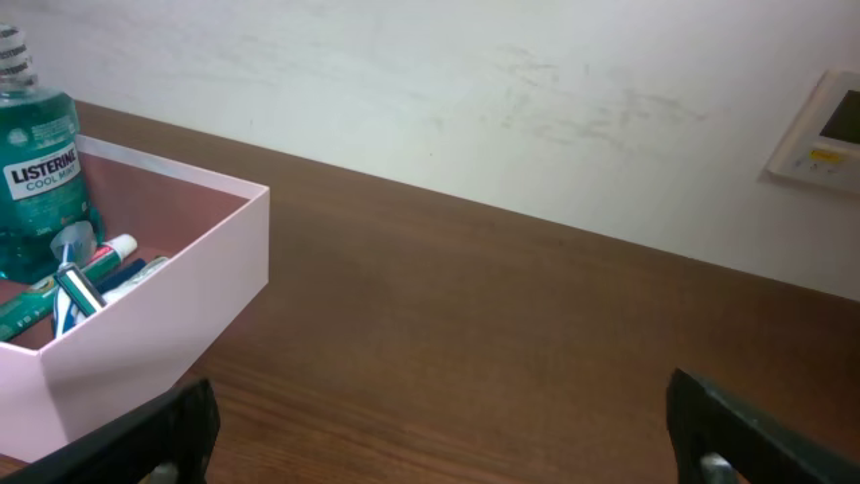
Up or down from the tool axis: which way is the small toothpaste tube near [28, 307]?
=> Down
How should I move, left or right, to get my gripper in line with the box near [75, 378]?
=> Left
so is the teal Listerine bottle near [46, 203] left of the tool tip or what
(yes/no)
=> Yes
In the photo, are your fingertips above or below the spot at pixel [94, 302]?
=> Below
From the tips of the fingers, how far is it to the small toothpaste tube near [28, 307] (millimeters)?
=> 331 mm
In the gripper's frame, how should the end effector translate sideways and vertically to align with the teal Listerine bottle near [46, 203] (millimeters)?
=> 275 mm to the left; 34 mm down
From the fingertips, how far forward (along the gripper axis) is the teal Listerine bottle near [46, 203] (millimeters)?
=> 219 mm
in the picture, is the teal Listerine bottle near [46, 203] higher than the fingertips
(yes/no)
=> Yes
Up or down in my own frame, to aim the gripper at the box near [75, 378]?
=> Down
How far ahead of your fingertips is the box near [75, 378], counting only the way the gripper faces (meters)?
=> 0.082 m
